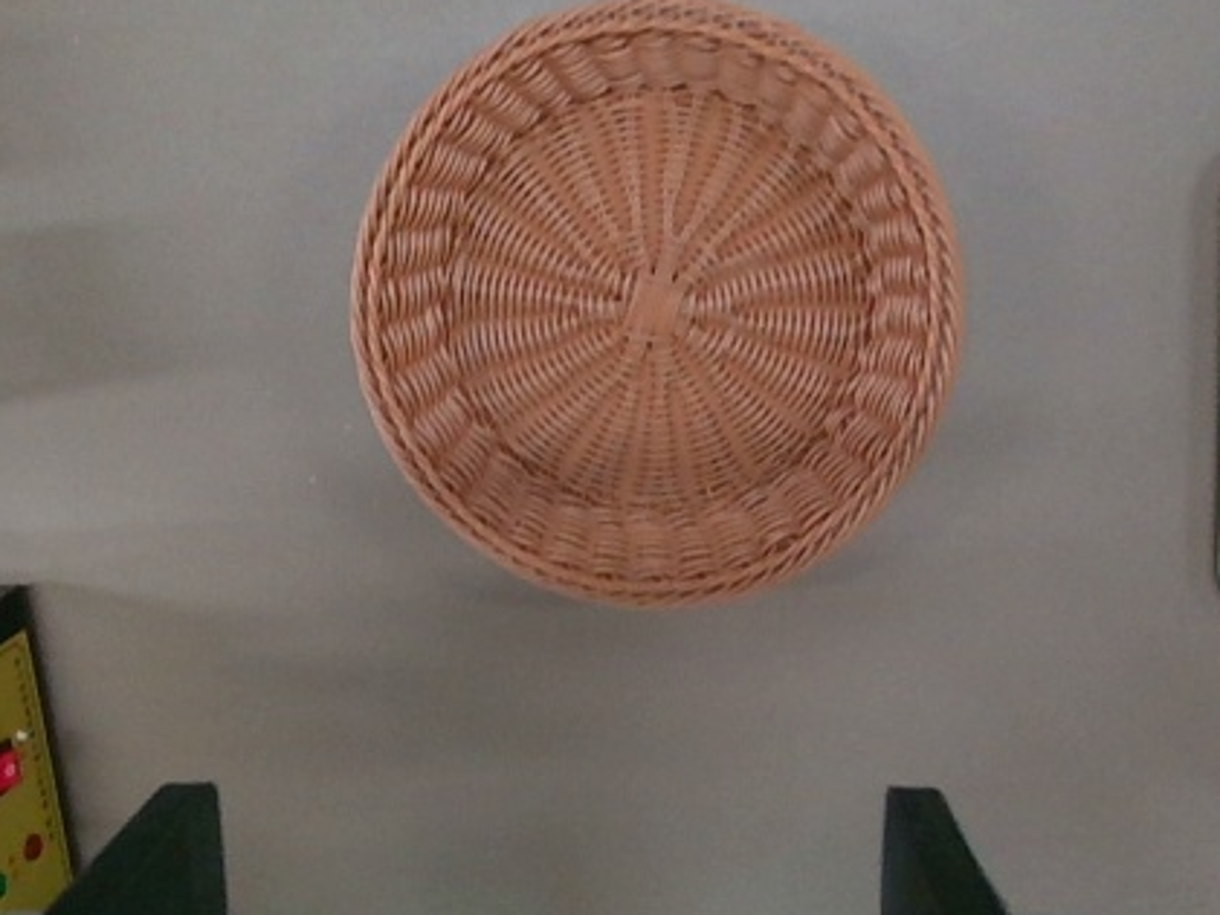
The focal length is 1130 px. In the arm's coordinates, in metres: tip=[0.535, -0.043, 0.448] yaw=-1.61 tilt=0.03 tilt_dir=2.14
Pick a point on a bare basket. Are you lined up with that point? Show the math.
Bare basket: at (659, 299)
Spot straight below the gripper: (639, 390)
Gap right in the image ≈ 0.010 m
Gap up in the image ≈ 0.047 m
Image right, in the arm's axes = (cos(yaw), sin(yaw)) = (cos(-1.61), sin(-1.61)) = (-0.039, -0.999)
Image up, in the arm's axes = (-sin(yaw), cos(yaw)) = (0.999, -0.039)
Move = gap right × image right + gap up × image up = 0.010 × (-0.039, -0.999) + 0.047 × (0.999, -0.039) = (0.047, -0.012) m
Target = tip + move = (0.535, -0.043) + (0.047, -0.012) = (0.582, -0.055) m
Length of the move = √(0.047² + (-0.012)²) = 0.049 m
Lined up (within 0.02 m)? 0.049 ≥ 0.02, so no
